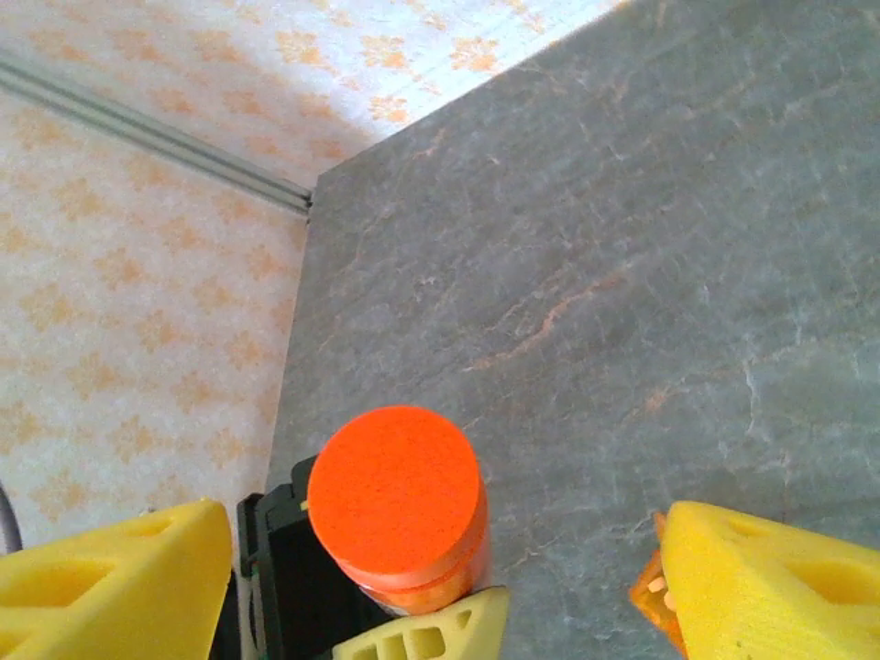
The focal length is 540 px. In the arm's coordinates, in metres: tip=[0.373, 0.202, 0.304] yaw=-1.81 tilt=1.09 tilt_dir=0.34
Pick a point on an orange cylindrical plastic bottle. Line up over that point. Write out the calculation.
Orange cylindrical plastic bottle: at (399, 508)
Where the gripper would land: (847, 534)
Offset right in the picture: about -0.052 m
Offset up in the picture: about 0.007 m
Picture right, in the arm's axes = (cos(yaw), sin(yaw)) = (cos(-1.81), sin(-1.81)) = (-0.237, -0.972)
Picture up, in the arm's axes = (-sin(yaw), cos(yaw)) = (0.972, -0.237)
Move = offset right * picture right + offset up * picture up = -0.052 * (-0.237, -0.972) + 0.007 * (0.972, -0.237) = (0.019, 0.049) m
New position = tip + move = (0.373, 0.202) + (0.019, 0.049) = (0.392, 0.251) m
Length of the move = sqrt(0.019^2 + 0.049^2) = 0.053 m
Lined up before the move (within 0.02 m)? 0.053 >= 0.02, so no
